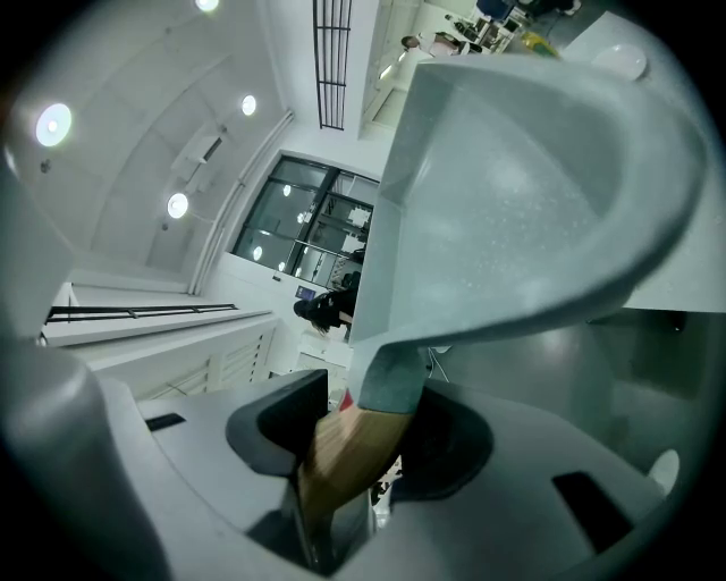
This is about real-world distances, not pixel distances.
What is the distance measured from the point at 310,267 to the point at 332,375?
256.9 centimetres

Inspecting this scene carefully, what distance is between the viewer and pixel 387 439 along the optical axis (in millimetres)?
60

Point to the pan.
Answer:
(512, 192)

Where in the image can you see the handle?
[347,454]

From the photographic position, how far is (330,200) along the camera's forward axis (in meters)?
4.27

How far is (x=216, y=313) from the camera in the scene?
2.12 metres

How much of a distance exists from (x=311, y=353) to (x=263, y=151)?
18.130 feet

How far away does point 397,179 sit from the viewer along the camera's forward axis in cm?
18.6

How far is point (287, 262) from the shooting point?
159.15 inches

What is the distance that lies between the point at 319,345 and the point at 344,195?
151.29 inches

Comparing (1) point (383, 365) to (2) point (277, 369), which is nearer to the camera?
(1) point (383, 365)

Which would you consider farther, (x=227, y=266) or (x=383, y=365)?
(x=227, y=266)

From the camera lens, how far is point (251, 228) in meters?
4.00

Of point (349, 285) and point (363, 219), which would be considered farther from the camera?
point (363, 219)

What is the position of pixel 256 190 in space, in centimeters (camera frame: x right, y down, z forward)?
(-283.1, -267.7, 386.4)

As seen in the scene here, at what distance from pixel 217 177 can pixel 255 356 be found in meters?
4.53

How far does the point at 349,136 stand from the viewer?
13.081 feet

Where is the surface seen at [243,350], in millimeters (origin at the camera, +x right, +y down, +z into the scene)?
(-2326, 1222, 2890)

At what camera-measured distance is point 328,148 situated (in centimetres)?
393.8
